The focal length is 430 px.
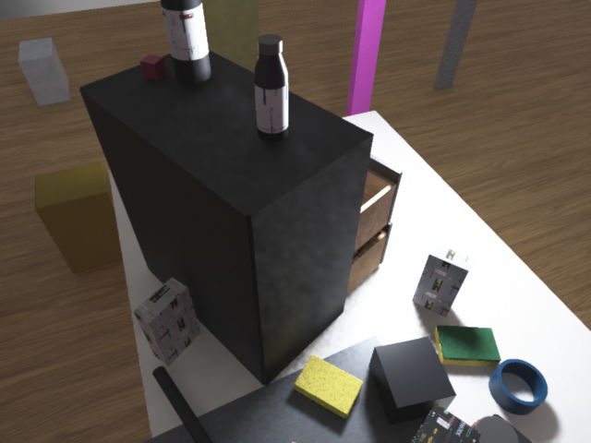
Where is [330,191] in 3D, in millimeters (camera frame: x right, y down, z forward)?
(49, -43, 609)

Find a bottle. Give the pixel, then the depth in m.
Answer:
(271,89), 0.542 m

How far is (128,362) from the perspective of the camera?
1.665 metres

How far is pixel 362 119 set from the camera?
1.504 m

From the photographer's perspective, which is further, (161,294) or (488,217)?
(488,217)

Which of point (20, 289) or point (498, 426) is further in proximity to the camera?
point (20, 289)

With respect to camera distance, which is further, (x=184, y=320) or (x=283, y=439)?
(x=184, y=320)

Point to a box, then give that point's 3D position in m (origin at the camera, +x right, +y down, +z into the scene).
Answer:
(410, 379), at (0.206, 0.284, 0.768)

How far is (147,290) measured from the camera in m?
0.997

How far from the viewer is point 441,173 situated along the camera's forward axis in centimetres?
248.4

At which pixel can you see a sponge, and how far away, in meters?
(466, 346), 0.875 meters

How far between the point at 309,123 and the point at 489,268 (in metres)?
0.673

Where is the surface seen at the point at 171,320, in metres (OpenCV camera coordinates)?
(-0.233, 0.186, 0.803)

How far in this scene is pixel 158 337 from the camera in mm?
791

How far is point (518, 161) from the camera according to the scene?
2.571m

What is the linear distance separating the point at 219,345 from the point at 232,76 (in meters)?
0.540

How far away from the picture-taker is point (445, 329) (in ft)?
2.956

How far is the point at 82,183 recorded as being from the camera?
1749 mm

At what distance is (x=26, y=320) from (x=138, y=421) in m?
0.691

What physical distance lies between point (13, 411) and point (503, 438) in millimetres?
1630
